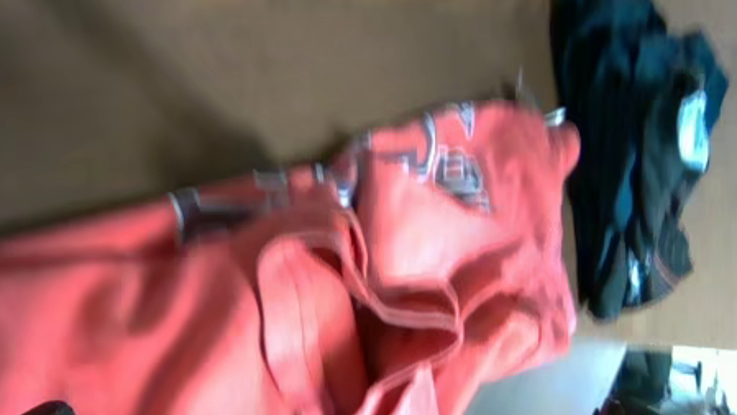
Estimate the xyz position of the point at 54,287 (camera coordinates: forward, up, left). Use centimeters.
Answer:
(11.8, -1.9, 7.3)

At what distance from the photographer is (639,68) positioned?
1.552 feet

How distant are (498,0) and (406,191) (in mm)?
248

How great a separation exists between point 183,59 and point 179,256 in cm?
6.8

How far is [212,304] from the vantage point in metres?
0.139

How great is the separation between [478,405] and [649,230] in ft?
0.886

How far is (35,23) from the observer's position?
0.135 metres

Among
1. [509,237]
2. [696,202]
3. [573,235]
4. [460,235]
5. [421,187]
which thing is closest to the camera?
[421,187]

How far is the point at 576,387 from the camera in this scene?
55.2cm

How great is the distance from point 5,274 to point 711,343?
87.7 centimetres

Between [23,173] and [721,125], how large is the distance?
762mm

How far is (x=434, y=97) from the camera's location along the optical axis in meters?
0.315

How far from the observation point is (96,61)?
148mm

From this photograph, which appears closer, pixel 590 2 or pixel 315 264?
pixel 315 264

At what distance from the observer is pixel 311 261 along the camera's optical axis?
157 mm

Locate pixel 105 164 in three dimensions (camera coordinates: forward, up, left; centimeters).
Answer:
(14.8, 1.2, 7.5)

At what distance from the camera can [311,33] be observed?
0.747 feet

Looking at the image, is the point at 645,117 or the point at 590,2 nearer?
the point at 645,117

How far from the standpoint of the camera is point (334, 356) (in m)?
0.165

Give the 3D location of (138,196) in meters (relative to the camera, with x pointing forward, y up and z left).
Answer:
(0.156, 0.003, 0.069)

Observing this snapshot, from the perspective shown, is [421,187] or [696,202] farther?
[696,202]

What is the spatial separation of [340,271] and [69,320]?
77 millimetres

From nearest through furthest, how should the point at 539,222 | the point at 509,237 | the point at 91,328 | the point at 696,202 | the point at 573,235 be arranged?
the point at 91,328
the point at 509,237
the point at 539,222
the point at 573,235
the point at 696,202
